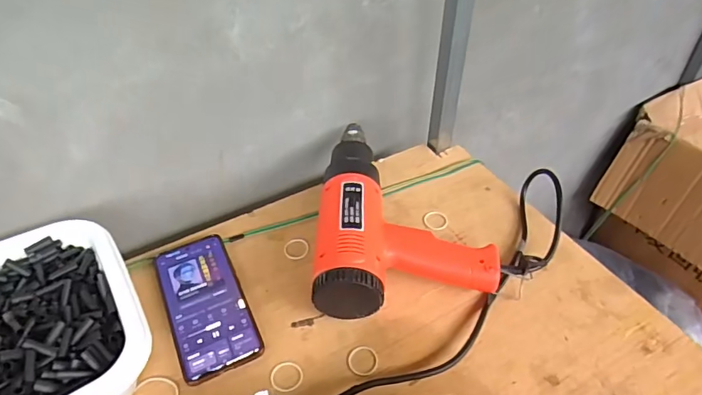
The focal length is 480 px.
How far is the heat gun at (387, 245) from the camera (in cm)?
54.8
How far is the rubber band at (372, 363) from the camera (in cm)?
45.1
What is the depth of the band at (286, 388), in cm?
44.4
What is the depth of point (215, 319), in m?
0.49
